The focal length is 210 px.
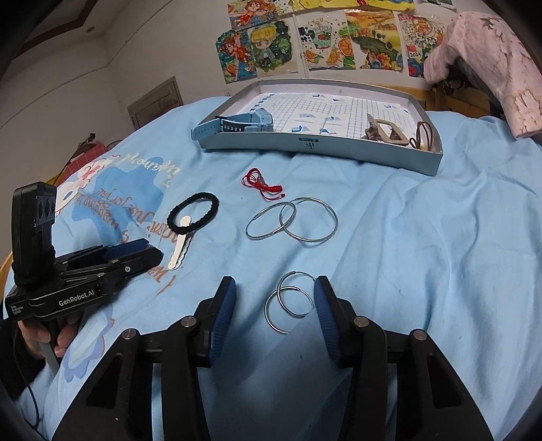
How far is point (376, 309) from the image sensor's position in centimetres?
9.7

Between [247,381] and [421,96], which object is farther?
[421,96]

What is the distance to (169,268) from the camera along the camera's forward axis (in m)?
0.148

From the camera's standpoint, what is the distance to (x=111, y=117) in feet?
5.288

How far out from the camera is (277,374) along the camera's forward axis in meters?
0.083

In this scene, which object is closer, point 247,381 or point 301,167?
point 247,381

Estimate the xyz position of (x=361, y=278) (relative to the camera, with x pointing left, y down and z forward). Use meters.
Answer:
(-0.051, 0.028, 0.111)

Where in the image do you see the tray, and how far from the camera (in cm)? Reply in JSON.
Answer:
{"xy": [318, 146], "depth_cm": 22.9}

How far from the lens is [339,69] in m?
0.812

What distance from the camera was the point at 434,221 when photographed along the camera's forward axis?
12.3 cm

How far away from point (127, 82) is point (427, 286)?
256.1cm

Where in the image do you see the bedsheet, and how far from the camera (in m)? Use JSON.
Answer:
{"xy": [423, 237], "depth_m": 0.118}

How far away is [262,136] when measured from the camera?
0.246 metres

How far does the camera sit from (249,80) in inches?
41.24

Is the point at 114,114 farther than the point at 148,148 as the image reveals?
Yes

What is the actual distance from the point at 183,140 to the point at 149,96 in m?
1.813

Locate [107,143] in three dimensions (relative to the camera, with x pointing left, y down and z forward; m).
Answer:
(1.869, -0.963, 1.651)

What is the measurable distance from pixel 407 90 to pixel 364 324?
3.762 feet

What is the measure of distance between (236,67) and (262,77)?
20.2cm
